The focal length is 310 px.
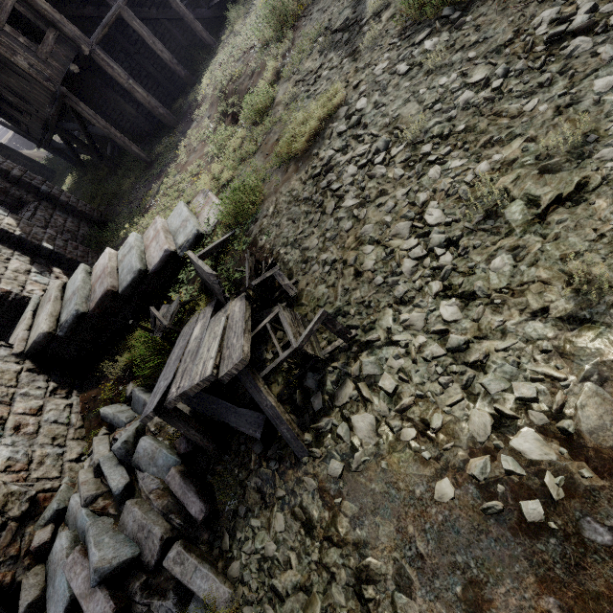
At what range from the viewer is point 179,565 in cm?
323

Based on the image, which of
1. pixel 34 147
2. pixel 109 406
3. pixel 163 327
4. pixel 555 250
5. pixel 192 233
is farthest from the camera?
pixel 34 147

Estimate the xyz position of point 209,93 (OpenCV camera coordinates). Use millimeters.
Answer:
(-4057, -8892, 12789)

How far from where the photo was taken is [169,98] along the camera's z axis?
1672 centimetres

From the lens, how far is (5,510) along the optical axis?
411cm

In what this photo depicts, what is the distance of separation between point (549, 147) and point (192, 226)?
6478 millimetres

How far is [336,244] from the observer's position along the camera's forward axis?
4156 mm

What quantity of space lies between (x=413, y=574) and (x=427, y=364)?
1562 millimetres

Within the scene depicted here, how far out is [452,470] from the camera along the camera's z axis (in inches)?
92.1

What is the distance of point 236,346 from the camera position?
3.43 meters

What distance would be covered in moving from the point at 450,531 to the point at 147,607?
337 centimetres

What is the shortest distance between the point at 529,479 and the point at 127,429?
17.4 ft

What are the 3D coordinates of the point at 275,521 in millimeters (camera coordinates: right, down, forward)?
(-316, 2181, 3109)

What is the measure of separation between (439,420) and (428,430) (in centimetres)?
13

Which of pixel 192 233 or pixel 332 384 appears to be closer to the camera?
pixel 332 384

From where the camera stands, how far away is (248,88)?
33.0ft

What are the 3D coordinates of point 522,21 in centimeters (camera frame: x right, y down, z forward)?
(254, -335, 361)

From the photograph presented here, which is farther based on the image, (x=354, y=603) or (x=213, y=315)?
(x=213, y=315)

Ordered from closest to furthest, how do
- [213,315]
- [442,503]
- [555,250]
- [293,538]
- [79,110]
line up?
1. [442,503]
2. [555,250]
3. [293,538]
4. [213,315]
5. [79,110]

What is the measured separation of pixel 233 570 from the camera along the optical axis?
319 cm

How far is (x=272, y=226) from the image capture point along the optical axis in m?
5.40

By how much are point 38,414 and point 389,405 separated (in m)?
6.75

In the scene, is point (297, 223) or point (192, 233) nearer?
point (297, 223)
